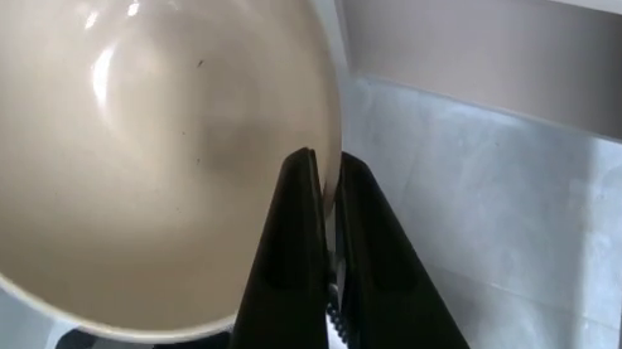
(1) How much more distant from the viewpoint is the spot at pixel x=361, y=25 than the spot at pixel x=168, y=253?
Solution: 407mm.
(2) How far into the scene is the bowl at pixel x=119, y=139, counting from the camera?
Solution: 182mm.
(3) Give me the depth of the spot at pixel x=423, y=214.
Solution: 670mm.
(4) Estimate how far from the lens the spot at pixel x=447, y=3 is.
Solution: 553mm.
